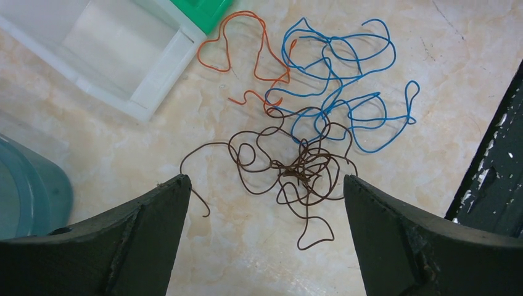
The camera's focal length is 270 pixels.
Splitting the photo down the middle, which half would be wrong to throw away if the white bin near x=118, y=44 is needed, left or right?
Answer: Left
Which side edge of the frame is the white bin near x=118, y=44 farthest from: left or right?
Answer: Right
